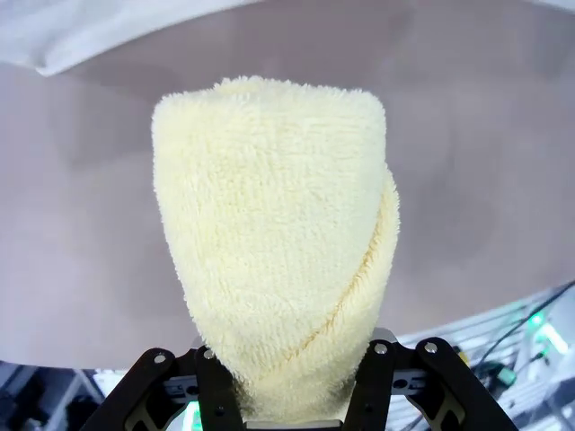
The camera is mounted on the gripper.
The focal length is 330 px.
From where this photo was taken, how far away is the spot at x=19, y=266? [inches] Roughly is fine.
11 in
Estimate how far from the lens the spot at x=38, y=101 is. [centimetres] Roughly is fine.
22 cm
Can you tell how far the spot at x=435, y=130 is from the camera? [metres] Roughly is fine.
0.24 m
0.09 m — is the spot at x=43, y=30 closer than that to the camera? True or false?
false
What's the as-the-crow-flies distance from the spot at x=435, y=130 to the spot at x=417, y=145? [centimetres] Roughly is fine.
2 cm
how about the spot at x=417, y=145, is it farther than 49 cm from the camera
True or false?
false
